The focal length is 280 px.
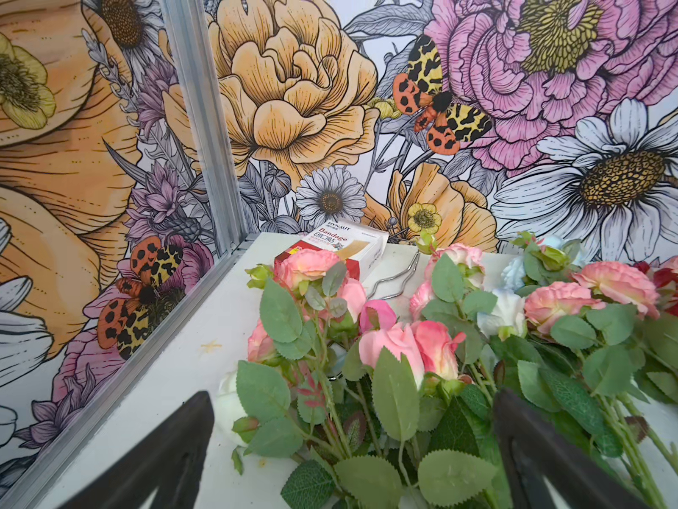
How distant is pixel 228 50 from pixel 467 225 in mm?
438

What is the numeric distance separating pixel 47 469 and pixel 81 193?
0.23 metres

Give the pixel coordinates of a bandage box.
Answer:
(336, 247)

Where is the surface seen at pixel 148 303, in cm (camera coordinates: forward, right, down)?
(36.6, -23.2, 5.6)

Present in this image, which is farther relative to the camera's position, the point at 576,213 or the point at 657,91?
the point at 576,213

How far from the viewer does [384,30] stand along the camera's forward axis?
35.4cm

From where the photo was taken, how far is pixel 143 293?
35.9cm

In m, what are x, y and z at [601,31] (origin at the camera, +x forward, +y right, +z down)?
(0.320, 0.319, -0.254)

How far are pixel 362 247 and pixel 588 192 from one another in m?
0.36

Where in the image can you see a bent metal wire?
(393, 278)

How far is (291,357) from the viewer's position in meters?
0.23

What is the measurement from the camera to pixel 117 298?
1.067 ft

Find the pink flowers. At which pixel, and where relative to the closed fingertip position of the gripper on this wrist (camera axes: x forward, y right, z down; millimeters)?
[398,348], offset (131, 42, 22)

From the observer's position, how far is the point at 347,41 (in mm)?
367

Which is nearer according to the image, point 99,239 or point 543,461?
point 543,461

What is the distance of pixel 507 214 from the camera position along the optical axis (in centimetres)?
45.3

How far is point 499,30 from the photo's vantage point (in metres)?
0.34

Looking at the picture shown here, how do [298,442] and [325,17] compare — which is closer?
[298,442]

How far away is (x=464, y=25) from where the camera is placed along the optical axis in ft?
1.11

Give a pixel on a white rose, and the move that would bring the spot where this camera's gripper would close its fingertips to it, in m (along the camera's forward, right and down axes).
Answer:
(226, 396), offset (0.145, -0.097, 0.060)

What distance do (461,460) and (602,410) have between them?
5.64 inches
